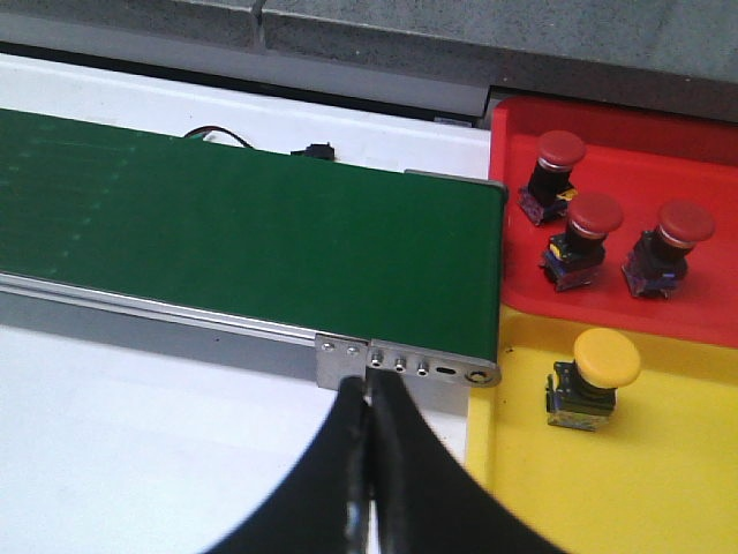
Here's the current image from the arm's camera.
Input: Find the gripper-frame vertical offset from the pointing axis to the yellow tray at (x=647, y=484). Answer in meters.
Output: 0.188 m down
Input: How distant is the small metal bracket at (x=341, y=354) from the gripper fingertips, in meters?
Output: 0.240 m
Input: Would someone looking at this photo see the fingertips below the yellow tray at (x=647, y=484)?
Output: nope
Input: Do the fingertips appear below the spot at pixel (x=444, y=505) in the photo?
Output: nope
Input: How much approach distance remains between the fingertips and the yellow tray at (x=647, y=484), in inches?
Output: 7.7 in
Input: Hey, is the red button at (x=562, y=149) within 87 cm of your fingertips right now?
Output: yep
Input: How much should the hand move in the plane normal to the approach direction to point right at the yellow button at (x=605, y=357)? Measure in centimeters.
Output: 13.5 cm to the right; 9.6 cm down
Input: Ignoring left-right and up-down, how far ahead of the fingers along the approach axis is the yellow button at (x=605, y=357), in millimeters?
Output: 194 mm
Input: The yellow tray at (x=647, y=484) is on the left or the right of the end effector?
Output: right
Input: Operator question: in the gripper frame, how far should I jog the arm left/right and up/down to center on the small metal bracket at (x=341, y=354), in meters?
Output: 0.019 m to the left; 0.107 m down
